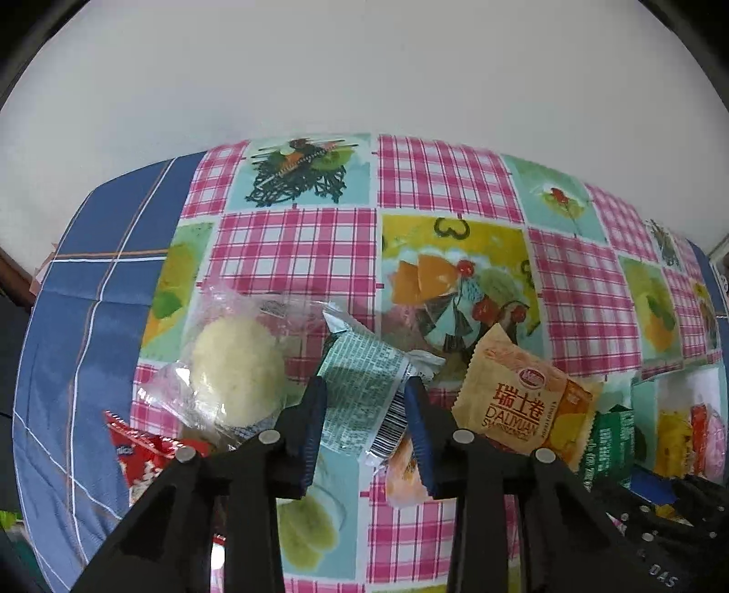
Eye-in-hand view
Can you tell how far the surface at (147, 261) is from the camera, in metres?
0.192 m.

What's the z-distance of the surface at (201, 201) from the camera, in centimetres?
20.1 cm.

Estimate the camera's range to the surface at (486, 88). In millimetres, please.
170 mm.

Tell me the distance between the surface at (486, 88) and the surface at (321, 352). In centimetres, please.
25.9 cm.

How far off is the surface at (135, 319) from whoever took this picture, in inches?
6.7 in.

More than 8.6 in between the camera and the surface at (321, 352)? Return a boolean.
False

